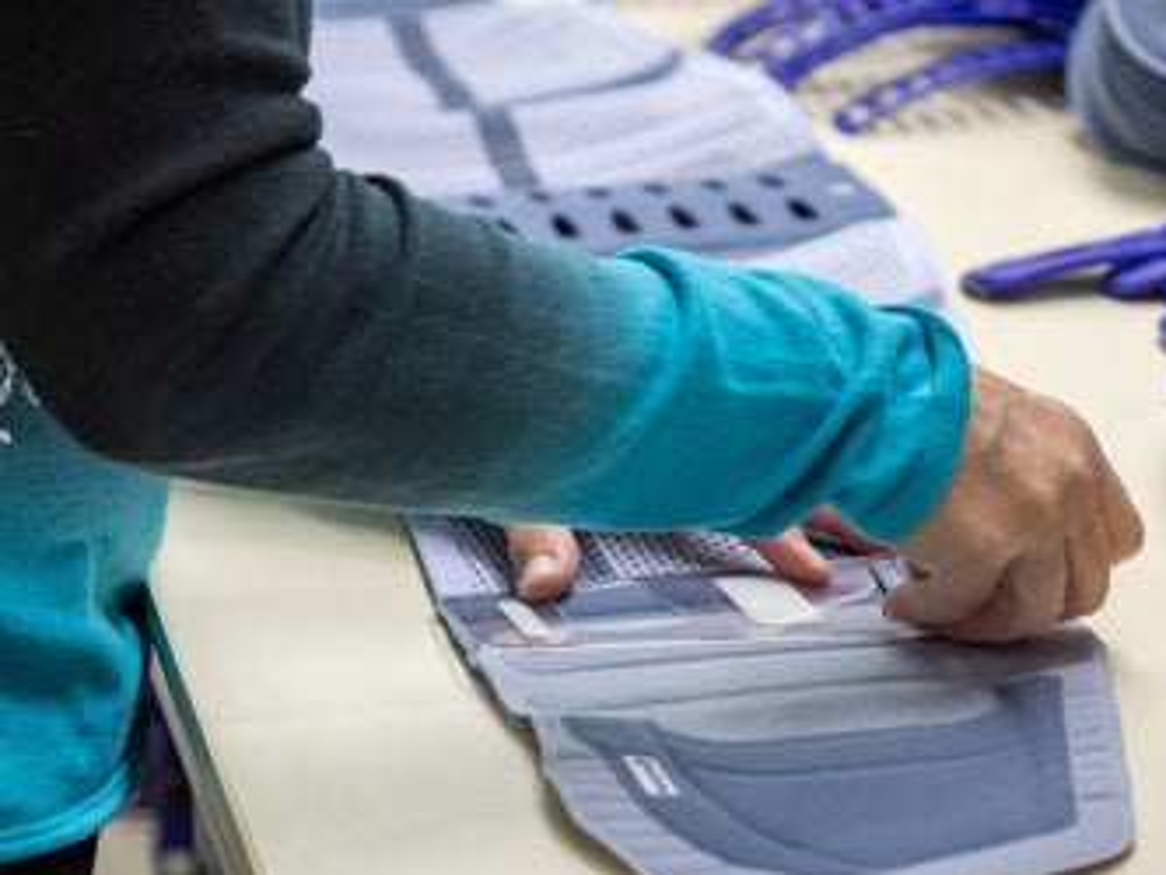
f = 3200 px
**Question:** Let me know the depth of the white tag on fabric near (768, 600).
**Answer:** 1.28 m.

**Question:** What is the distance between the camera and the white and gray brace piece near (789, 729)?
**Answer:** 1.18 m.

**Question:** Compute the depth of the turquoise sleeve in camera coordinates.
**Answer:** 1.12 m.

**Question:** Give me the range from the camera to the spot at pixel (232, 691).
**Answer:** 1.23 m.

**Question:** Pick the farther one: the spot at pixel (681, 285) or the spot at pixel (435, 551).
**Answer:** The spot at pixel (435, 551).

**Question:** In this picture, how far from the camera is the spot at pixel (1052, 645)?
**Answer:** 1.24 m.

